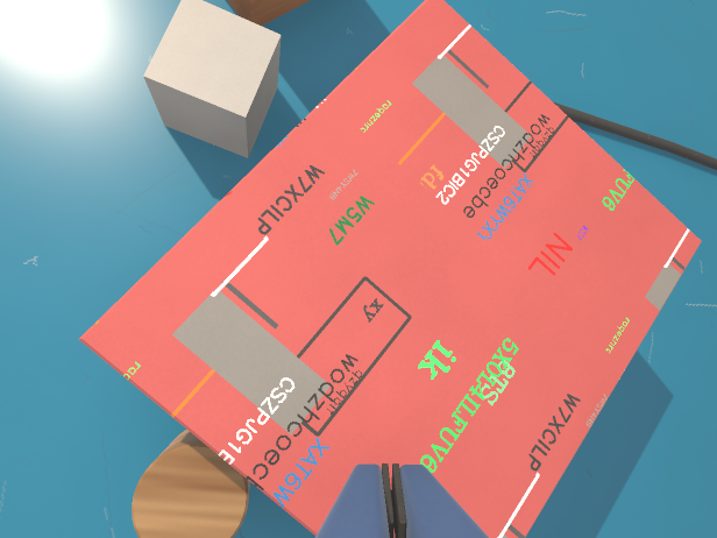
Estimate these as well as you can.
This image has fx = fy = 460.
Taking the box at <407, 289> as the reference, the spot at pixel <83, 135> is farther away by 2.2 inches.
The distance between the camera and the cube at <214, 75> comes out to 6.6 inches.
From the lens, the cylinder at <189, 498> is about 5.4 inches away.
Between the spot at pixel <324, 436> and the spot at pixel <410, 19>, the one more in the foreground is the spot at pixel <324, 436>.
